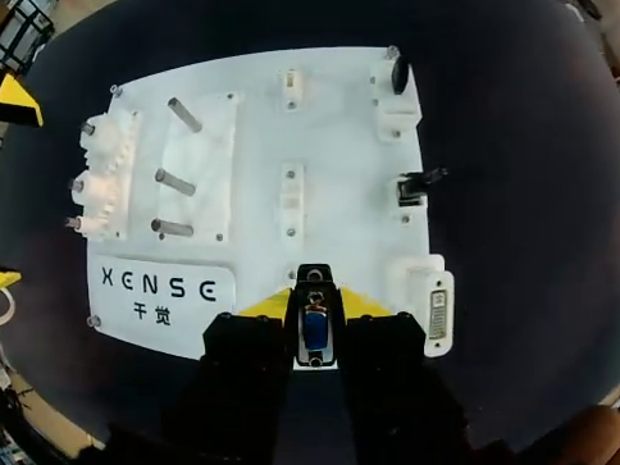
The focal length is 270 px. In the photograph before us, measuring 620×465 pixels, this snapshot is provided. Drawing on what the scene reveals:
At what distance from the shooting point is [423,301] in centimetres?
12.1

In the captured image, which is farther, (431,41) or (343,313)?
(431,41)

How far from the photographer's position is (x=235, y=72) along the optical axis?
0.198 metres

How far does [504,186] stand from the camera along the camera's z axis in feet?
0.582

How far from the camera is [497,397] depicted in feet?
0.538

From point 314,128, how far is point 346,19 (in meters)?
0.130

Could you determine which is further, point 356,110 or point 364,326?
point 356,110

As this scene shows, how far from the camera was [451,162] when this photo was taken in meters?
0.182

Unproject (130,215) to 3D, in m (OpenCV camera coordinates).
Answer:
(-0.155, -0.009, 0.196)

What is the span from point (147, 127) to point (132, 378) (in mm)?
236

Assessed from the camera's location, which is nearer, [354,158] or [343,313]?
[343,313]

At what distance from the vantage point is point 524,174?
0.577 ft

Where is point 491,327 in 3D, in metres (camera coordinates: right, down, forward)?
(0.140, 0.081, 0.171)

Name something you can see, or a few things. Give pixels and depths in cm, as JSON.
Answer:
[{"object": "blue insert", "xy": [313, 327], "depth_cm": 9.6}, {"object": "white multi-pin socket", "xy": [437, 310], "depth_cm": 11.7}, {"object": "board", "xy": [343, 151], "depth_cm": 18.5}]

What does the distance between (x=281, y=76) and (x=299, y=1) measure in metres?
0.110

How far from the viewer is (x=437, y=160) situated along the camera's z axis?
0.602ft

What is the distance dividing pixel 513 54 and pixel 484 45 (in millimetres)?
40

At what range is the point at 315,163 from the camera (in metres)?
0.187
